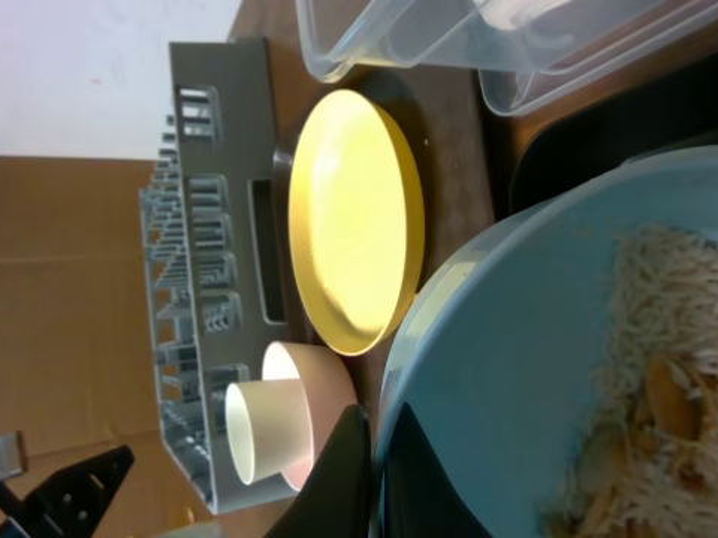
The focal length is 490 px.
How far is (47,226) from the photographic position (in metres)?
1.037

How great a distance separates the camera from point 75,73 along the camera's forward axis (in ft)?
2.381

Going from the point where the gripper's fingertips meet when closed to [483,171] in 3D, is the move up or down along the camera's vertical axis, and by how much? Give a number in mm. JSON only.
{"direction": "up", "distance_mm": 83}

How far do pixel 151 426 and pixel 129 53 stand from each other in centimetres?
75.5

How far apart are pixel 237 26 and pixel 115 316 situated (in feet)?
2.351

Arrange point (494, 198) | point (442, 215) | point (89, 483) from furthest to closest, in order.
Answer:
point (89, 483)
point (442, 215)
point (494, 198)

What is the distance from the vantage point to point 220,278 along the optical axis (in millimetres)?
470

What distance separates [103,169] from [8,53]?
433mm

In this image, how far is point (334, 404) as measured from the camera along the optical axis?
360mm

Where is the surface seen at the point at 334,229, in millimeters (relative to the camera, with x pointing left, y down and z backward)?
(19, -32, -389)

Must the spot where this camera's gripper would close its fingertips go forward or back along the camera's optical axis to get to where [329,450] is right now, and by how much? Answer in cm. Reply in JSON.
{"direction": "back", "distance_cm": 1.9}

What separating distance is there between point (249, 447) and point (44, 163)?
3.192 ft

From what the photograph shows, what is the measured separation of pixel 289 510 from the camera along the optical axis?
2.41 inches

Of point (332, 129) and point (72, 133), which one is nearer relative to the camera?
point (332, 129)

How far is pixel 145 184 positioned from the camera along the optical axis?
3.625 ft

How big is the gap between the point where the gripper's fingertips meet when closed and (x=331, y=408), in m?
0.272

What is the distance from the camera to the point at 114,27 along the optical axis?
0.624m

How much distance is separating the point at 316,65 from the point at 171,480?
1.126 m

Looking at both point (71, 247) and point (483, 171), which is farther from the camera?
point (71, 247)

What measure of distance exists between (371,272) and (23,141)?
36.59 inches

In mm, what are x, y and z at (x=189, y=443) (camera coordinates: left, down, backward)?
(264, 272, -760)

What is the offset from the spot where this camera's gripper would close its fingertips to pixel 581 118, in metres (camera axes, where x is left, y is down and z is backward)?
(-0.068, -0.081, -0.055)

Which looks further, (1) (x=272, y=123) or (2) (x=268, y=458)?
(1) (x=272, y=123)

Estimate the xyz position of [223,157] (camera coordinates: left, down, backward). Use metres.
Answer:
(0.135, -0.111, -0.487)

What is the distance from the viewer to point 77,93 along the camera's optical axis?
786 mm

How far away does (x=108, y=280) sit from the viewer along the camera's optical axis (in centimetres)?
106.7

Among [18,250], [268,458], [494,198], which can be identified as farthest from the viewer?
[18,250]
